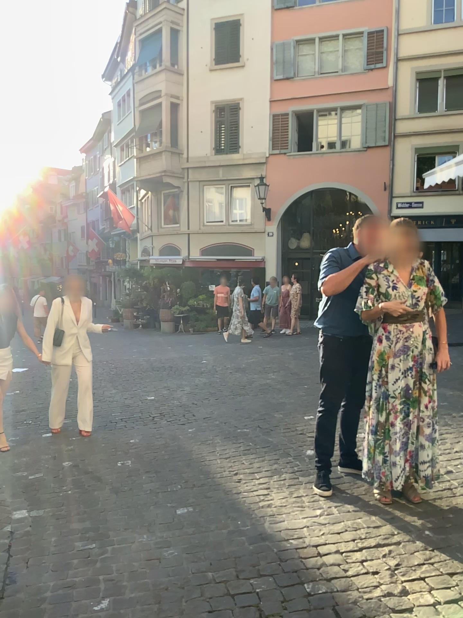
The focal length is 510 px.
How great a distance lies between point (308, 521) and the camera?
2.98m

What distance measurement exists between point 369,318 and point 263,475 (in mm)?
1405

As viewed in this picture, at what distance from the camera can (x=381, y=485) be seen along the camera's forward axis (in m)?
3.21

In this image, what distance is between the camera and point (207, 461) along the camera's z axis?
4090 mm

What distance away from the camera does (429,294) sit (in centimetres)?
321

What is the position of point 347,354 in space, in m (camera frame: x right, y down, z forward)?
(0.79, 0.36, 3.47)

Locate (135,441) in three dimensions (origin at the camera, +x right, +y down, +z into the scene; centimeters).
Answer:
(-87, 128, 469)

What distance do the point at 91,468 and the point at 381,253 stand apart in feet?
8.92

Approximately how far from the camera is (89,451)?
4.48 m

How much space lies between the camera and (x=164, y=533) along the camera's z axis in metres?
2.90

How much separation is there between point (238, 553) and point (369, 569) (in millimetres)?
653

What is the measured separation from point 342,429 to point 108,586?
6.36 ft

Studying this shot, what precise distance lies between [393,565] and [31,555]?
1.85m

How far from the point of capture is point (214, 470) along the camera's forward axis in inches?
152

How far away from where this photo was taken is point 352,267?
3262 mm

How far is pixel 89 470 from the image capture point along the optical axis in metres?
3.98

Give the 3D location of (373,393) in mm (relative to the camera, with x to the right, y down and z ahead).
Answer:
(906, 577, 3240)
